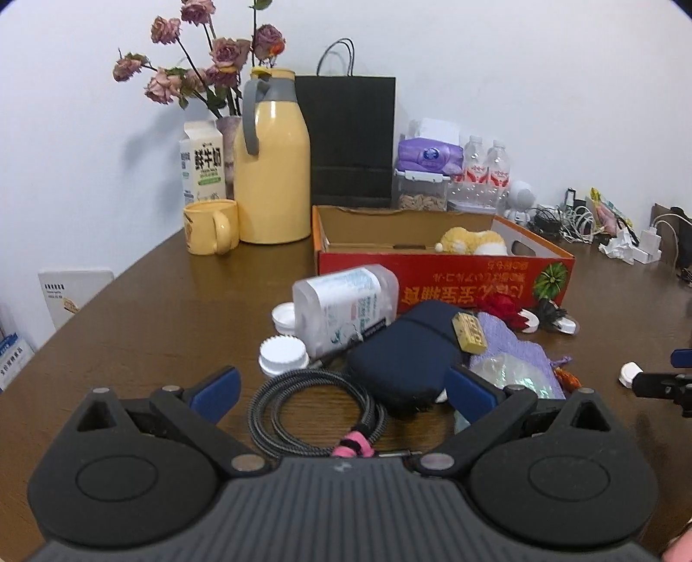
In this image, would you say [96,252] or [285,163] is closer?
[285,163]

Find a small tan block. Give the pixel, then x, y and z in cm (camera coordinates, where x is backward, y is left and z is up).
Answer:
[469, 331], at (-23.8, -9.8, -3.3)

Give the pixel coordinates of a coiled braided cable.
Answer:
[316, 411]

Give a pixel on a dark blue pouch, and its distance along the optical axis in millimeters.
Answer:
(402, 363), 214 millimeters

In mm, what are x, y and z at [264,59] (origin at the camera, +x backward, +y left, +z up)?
(-480, 150, 430)

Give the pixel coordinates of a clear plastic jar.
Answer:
(346, 303)

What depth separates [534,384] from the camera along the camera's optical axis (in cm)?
16.0

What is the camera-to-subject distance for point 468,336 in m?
0.233

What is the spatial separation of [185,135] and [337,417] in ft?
1.954

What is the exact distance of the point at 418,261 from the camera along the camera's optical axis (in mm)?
316

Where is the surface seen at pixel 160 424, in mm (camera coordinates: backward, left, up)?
(-78, 54, -40)

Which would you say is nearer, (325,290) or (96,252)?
(325,290)

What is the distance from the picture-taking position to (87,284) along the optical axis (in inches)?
32.84

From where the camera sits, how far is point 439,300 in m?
0.309

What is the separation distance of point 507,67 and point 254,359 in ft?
2.938

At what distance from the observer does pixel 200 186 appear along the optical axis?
0.572 meters

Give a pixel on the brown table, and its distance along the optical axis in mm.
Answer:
(164, 311), 336 mm

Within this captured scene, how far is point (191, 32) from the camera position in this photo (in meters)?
0.563

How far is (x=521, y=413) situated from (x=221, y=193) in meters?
0.658

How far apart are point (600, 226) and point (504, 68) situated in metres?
0.520

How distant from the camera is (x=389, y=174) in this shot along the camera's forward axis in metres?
0.642

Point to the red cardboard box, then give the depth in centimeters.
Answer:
[446, 281], 33.1 centimeters

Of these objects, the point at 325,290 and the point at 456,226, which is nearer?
the point at 325,290
